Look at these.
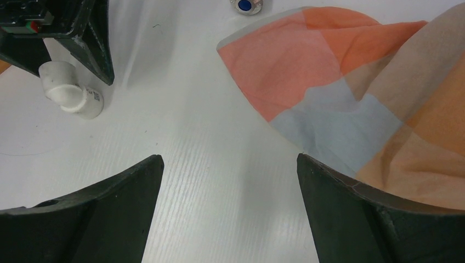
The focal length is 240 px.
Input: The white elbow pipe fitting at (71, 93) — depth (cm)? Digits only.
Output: 24.9
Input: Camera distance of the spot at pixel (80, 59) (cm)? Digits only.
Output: 21.6
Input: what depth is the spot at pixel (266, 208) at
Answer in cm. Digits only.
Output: 24.2
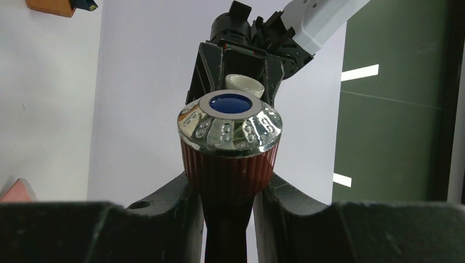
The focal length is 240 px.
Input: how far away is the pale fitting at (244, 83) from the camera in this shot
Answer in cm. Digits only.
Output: 19.8
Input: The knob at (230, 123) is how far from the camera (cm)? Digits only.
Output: 7.7
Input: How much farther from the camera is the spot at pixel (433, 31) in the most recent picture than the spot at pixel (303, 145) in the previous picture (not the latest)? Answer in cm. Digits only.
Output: 117.1
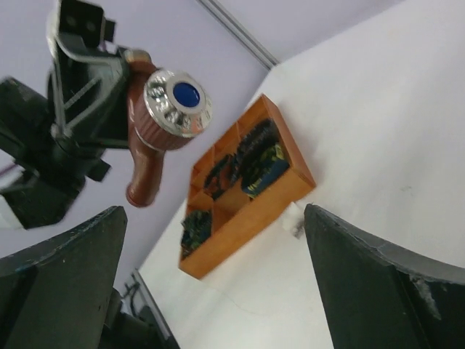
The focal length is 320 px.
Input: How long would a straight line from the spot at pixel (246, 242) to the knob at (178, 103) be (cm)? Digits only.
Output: 37.4
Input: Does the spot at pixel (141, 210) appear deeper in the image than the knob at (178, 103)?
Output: Yes
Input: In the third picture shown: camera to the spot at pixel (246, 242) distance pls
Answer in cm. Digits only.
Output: 49.6
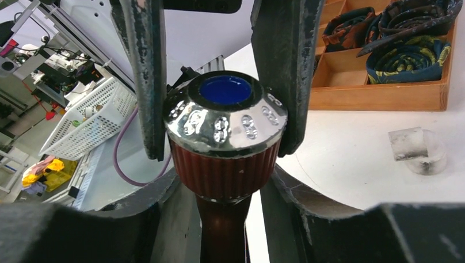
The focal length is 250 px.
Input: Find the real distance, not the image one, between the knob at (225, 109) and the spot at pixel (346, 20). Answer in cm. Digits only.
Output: 45.0
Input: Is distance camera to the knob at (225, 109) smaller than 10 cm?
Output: Yes
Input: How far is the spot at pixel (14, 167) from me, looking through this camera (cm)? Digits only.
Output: 332.0
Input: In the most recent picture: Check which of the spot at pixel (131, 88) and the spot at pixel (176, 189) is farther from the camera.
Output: spot at pixel (131, 88)
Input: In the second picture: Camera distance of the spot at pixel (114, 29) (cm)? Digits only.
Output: 72.9
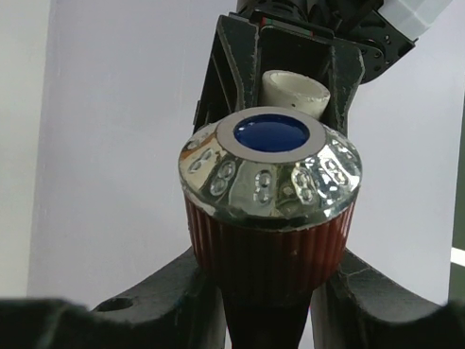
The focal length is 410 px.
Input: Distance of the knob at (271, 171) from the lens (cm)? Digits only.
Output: 7.5
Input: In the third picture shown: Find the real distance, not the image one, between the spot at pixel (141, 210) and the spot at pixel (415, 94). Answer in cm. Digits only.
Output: 66.4
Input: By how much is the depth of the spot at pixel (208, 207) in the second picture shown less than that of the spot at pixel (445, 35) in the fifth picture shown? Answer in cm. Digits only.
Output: 80.1
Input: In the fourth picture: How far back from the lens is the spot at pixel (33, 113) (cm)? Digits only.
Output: 408.6
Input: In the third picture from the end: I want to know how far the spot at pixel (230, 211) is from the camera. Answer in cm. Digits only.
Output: 57.0
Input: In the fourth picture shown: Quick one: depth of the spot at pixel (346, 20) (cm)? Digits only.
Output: 43.3
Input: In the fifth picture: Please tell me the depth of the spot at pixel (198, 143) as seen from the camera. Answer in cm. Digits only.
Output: 8.8
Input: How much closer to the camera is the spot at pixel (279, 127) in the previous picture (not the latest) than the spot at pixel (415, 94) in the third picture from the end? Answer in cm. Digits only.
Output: 32.7
